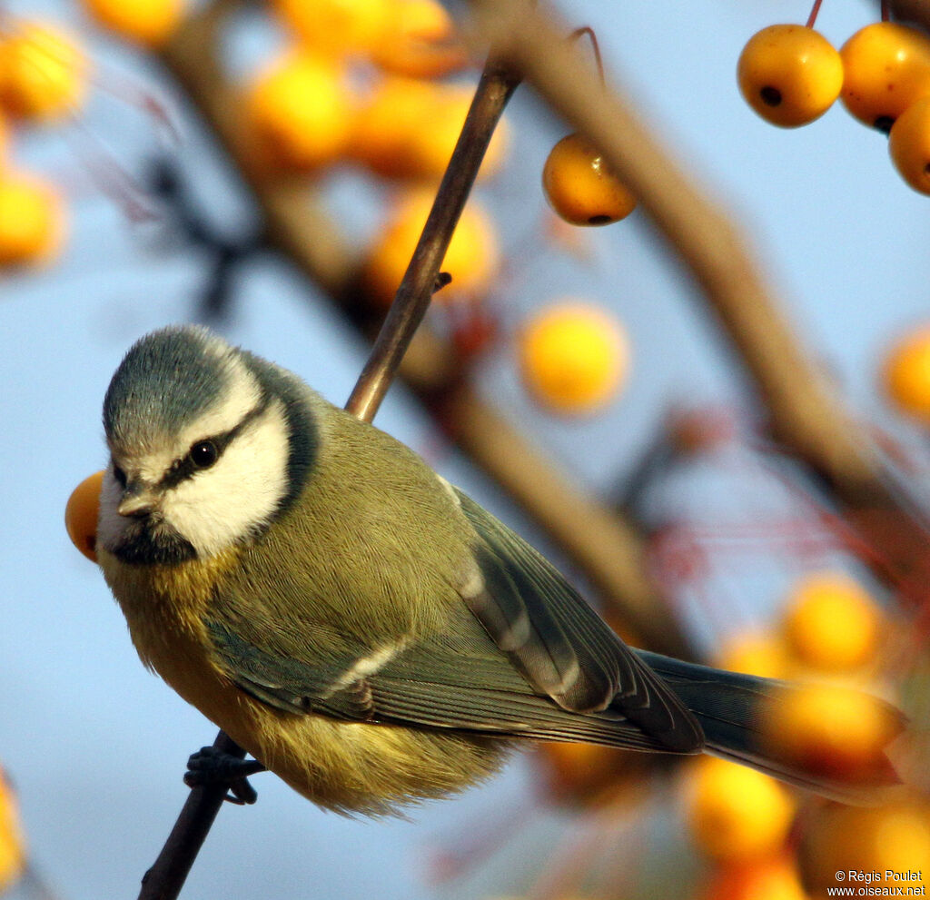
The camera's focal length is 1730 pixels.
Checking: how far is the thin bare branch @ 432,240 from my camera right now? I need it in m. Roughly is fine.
0.22m.
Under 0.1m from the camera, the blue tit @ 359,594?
No.
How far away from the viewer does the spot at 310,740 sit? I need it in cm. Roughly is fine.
23cm.
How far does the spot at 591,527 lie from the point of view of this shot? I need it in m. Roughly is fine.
0.28m.
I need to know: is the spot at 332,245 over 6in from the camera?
Yes.
